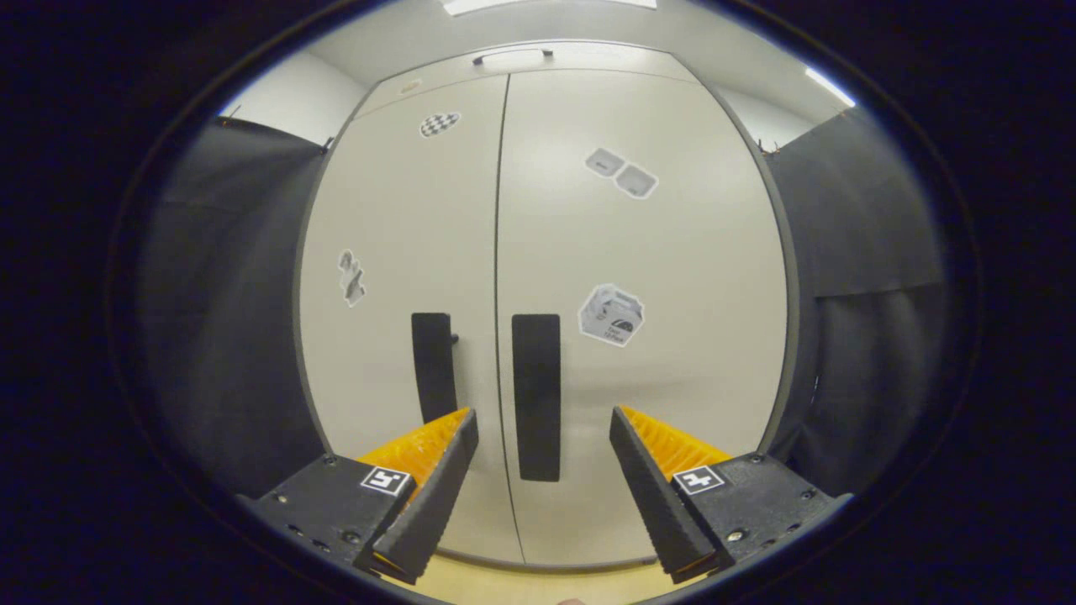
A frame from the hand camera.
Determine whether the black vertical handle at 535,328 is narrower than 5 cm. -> yes
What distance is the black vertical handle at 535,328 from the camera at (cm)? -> 16.7 cm
